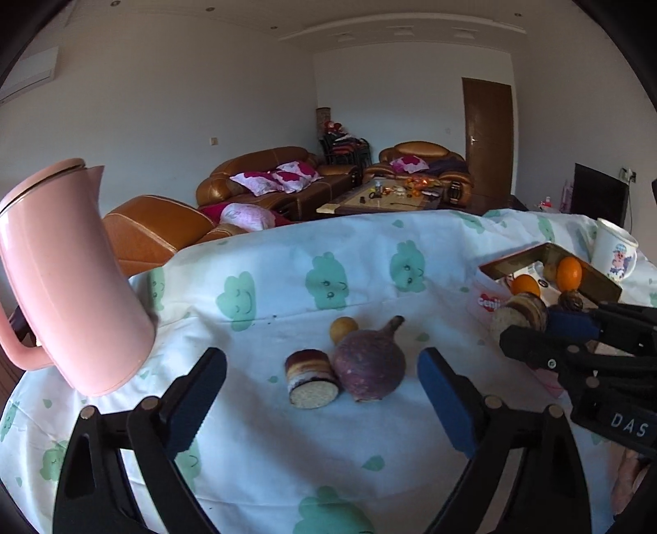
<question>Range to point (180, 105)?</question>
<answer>1.75 m from the camera.</answer>
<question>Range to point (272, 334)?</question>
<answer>0.23 m from the camera.</answer>
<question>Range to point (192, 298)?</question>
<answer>0.26 m from the camera.</answer>
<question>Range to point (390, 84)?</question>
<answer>3.17 m from the camera.</answer>
